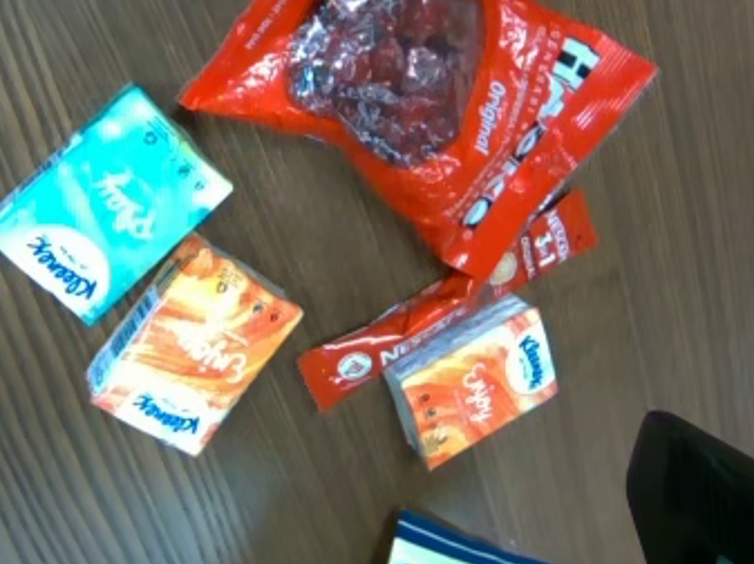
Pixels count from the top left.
Question: The packet at (191,345) would fall on which page of a book spread, right or left, if the image is printed as-is?
Answer: Left.

Question: Which way, right or left, is the correct direction to pan the camera to centre the packet at (191,345)?
Answer: Left.

